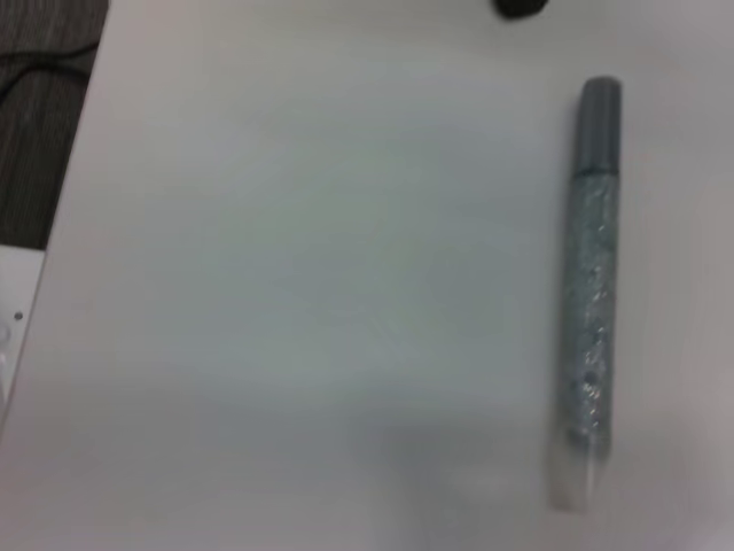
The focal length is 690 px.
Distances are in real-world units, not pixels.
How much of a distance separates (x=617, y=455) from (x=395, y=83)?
133 millimetres

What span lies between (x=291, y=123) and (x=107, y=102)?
5.6 centimetres

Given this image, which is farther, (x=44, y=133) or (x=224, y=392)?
(x=44, y=133)

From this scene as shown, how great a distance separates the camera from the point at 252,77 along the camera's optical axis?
222 millimetres

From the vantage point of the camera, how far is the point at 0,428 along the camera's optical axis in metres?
0.188

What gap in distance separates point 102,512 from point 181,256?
72 millimetres

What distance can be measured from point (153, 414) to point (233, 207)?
0.064m

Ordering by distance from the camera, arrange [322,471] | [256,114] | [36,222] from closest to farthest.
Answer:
[322,471] → [256,114] → [36,222]

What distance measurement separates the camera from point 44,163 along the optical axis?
104.0cm

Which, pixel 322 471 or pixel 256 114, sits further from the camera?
pixel 256 114

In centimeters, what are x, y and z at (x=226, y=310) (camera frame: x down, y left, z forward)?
(1.0, 4.3, 20.2)

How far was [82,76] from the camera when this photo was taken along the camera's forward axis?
3.558 feet

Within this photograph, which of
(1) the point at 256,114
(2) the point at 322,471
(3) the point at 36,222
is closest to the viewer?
(2) the point at 322,471

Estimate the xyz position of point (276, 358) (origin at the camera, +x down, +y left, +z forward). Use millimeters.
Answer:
(23, 28, 199)

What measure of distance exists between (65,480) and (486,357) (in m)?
0.120

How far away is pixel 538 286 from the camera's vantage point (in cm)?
21.2

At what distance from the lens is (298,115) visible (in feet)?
0.721

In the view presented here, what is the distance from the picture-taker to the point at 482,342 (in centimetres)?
20.6

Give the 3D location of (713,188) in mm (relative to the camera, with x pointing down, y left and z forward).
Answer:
(-29, -110, 227)

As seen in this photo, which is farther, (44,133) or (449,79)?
(44,133)

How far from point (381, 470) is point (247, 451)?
37mm

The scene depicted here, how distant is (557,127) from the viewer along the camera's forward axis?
0.227 meters

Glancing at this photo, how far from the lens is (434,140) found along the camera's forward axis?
0.222 meters
